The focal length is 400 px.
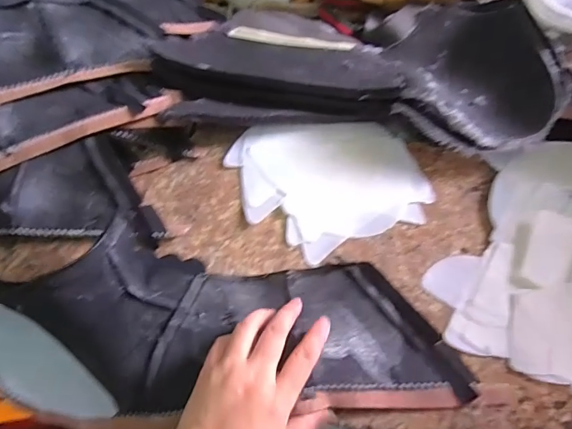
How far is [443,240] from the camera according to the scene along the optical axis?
0.408m

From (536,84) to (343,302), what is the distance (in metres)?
0.320

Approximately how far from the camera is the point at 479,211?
0.423m

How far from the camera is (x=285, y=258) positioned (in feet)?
1.296

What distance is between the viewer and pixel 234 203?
0.419 m

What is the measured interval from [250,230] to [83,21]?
1.060 feet

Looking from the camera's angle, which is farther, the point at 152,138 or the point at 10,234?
the point at 152,138

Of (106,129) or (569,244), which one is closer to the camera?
(569,244)

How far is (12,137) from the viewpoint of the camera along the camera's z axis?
39.8cm

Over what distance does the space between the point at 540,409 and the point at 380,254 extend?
17.8cm

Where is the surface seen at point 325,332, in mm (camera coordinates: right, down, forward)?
(31, 94, 325)

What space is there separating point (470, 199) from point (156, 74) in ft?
1.227

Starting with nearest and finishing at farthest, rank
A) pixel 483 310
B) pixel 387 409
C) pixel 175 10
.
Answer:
pixel 387 409 < pixel 483 310 < pixel 175 10

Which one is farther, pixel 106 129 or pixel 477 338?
pixel 106 129

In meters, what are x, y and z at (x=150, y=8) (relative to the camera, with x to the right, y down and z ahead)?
(-0.180, -0.274, 0.525)

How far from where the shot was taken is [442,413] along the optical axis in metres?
0.339

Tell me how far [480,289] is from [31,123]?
1.565ft

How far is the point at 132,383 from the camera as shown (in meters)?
0.347

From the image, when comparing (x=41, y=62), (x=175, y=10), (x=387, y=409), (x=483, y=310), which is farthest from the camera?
(x=175, y=10)

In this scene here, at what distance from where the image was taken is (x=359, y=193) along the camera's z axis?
429 millimetres

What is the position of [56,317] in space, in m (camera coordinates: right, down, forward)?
(-0.188, 0.084, 0.322)

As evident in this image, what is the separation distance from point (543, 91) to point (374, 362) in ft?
1.108

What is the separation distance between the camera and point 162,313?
347mm
